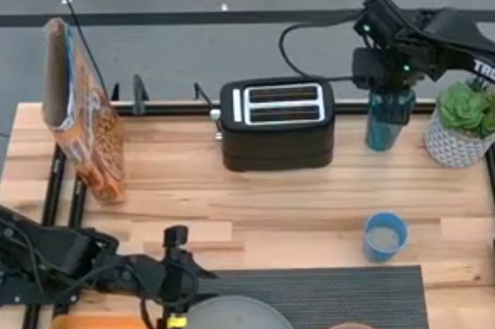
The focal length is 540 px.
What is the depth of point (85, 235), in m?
0.775
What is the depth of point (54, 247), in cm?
75.2
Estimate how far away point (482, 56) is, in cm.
71.9
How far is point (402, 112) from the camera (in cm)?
91.4
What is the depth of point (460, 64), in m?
0.749
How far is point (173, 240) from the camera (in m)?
0.872
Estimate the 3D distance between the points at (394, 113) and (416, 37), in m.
0.180
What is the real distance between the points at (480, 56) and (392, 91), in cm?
21.7
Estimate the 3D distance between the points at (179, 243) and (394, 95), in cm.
43.7
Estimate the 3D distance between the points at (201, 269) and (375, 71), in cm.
43.7
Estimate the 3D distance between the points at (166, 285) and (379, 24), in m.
0.505
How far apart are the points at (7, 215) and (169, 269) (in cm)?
23.6
